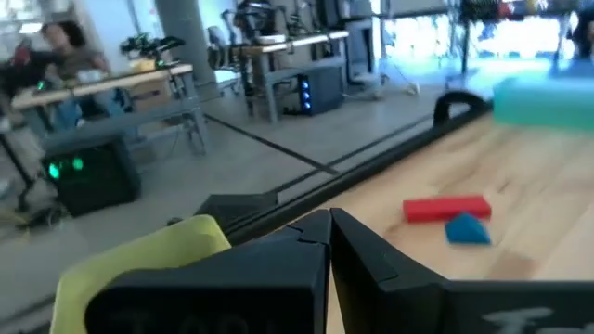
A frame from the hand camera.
Say which is more distant from the camera: the spot at (448, 246) or the spot at (74, 316). The spot at (448, 246), it's more distant.
The spot at (53, 221) and the spot at (185, 150): which is further from the camera? The spot at (185, 150), I'd say.
Out of the spot at (93, 177) and the spot at (290, 115), which one is the farther away? That's the spot at (290, 115).
Has the spot at (239, 170) got more than 2.1 meters of space between it and the camera? Yes
